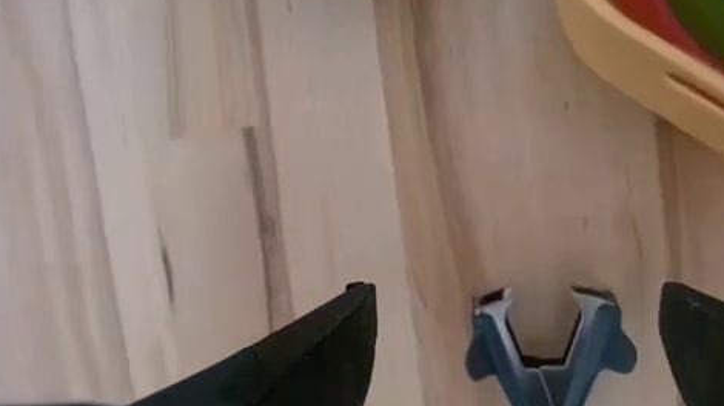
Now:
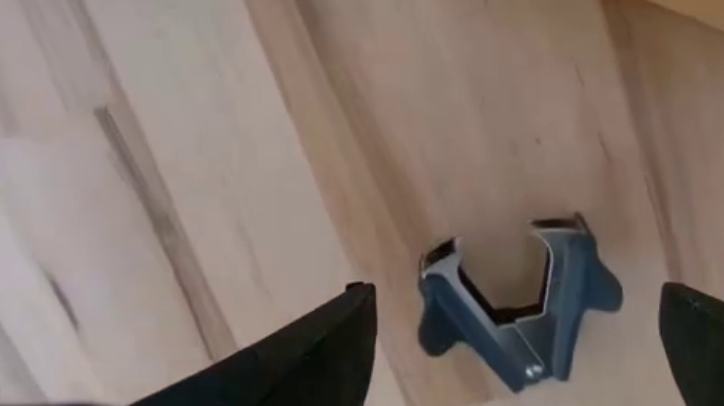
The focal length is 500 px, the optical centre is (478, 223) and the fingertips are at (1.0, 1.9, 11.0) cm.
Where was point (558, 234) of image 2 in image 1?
[591, 300]
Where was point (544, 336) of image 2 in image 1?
[561, 385]
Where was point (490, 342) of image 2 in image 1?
[515, 381]
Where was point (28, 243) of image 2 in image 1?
[157, 220]
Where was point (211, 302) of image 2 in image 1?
[288, 298]
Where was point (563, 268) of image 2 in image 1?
[589, 329]
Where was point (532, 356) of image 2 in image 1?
[547, 402]
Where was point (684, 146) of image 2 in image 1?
[704, 252]
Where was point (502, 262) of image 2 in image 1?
[538, 319]
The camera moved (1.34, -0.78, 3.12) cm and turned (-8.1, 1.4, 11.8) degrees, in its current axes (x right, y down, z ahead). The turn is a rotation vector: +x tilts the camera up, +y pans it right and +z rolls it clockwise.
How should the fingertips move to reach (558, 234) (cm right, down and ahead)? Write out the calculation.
In image 1: (591, 300)
Lens distortion: small
With the camera's turn undone = (591, 300) rotated by (8.1, -1.4, -11.8) degrees = (583, 206)
Disparity in y = 206 − 234 = -28 px
Pixels from centre = 206 − 223 = -17 px
Depth = (focal length × move down − pixels from centre × move ahead) / disparity = (500 × (-0.78) − (-17) × 3.12) / (-28) = (-390 − (-53.04)) / (-28) = -336.96 / (-28) = 12.0 cm
Right of the camera = (x − centre x) × depth / focal length = (558 − 478) × 12.0 / 500 = 1.9 cm
Down from the camera = (y − centre y) × depth / focal length = (234 − 223) × 12.0 / 500 = 0.3 cm
From the fingertips = (right, down, depth) − fingertips = (1.9, 0.3, 12.0) − (1.0, 1.9, 11.0) = (0.9, -1.6, 1.0) cm
Would closing now pinch that exact spot? no
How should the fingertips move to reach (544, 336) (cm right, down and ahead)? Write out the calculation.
In image 1: (561, 385)
Lens distortion: small
With the camera's turn undone = (561, 385) rotated by (8.1, -1.4, -11.8) degrees = (569, 292)
Disparity in y = 292 − 336 = -44 px
Pixels from centre = 292 − 223 = 69 px
Depth = (focal length × move down − pixels from centre × move ahead) / disparity = (500 × (-0.78) − 69 × 3.12) / (-44) = (-390 − 215.28) / (-44) = -605.28 / (-44) = 13.8 cm
Right of the camera = (x − centre x) × depth / focal length = (544 − 478) × 13.8 / 500 = 1.8 cm
Down from the camera = (y − centre y) × depth / focal length = (336 − 223) × 13.8 / 500 = 3.1 cm
From the fingertips = (right, down, depth) − fingertips = (1.8, 3.1, 13.8) − (1.0, 1.9, 11.0) = (0.8, 1.2, 2.8) cm
Would closing now pinch that exact spot? no
